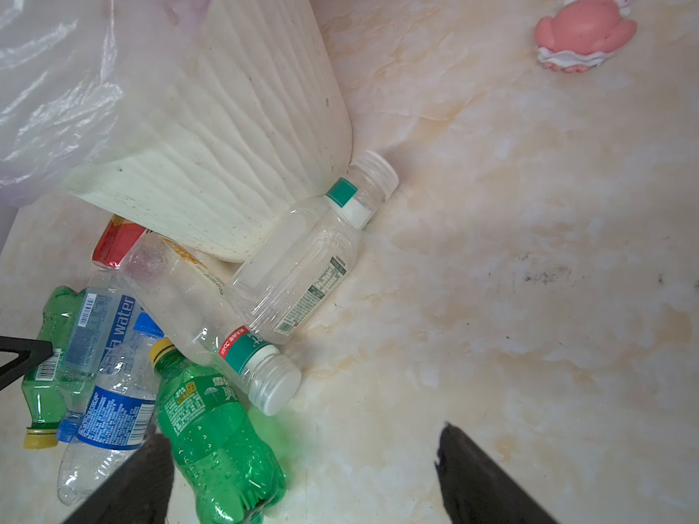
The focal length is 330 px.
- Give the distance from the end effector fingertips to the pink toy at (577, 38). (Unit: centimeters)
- 32.1cm
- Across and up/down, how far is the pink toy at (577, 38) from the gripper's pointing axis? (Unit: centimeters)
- right 19.8cm, up 12.0cm
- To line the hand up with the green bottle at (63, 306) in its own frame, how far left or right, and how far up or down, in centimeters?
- left 28.3cm, down 12.1cm
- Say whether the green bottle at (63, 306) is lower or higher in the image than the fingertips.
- higher
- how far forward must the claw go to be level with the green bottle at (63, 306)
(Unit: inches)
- 9.9in
